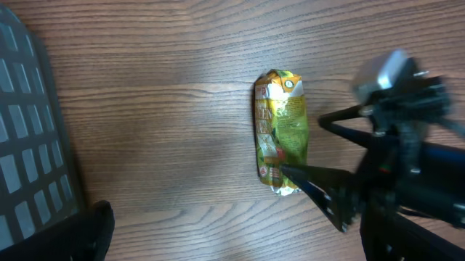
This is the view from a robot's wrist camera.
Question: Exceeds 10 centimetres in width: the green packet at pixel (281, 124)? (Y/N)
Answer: N

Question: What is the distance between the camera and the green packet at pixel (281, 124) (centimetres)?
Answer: 25.8 centimetres

